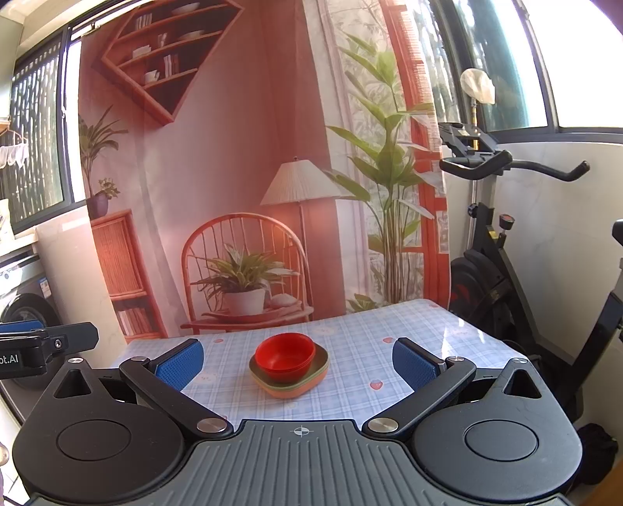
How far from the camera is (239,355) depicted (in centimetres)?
71.6

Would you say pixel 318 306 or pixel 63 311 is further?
pixel 63 311

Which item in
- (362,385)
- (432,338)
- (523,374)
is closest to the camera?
(523,374)

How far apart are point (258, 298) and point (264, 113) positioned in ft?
2.004

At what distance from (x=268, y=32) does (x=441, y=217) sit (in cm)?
87.0

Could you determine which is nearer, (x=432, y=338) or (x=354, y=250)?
(x=432, y=338)

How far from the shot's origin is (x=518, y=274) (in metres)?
1.035

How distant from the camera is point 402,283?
3.320 feet

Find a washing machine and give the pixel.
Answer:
(22, 308)

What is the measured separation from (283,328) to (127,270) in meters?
0.606

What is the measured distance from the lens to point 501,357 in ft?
1.714

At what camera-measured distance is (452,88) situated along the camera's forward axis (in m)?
1.244

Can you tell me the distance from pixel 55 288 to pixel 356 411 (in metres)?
1.688

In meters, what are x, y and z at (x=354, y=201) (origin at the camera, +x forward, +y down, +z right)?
(0.912, -0.227, 0.171)

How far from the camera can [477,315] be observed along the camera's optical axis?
93.3 centimetres

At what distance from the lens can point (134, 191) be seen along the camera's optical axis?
2.767 ft

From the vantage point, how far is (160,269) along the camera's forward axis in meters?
0.933

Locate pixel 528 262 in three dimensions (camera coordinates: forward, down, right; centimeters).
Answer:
(96.6, -3.7, 97.3)
